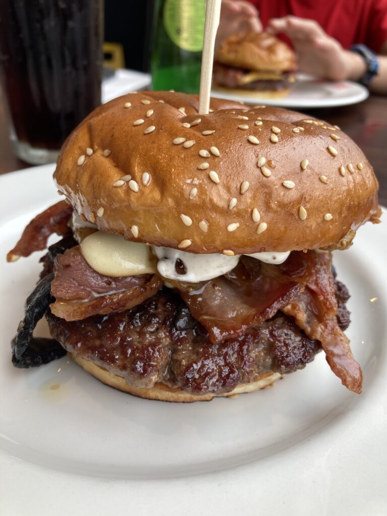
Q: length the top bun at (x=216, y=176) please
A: The physical length of the top bun at (x=216, y=176) comes to roughly 11.2 cm.
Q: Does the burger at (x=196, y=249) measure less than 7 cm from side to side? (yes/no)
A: no
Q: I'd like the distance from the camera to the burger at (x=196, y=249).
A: Along the camera's viewing axis, the burger at (x=196, y=249) is 22.7 cm out.
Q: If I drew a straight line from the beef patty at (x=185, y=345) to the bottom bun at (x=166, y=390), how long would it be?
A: The vector from the beef patty at (x=185, y=345) to the bottom bun at (x=166, y=390) has a length of 2.1 cm.
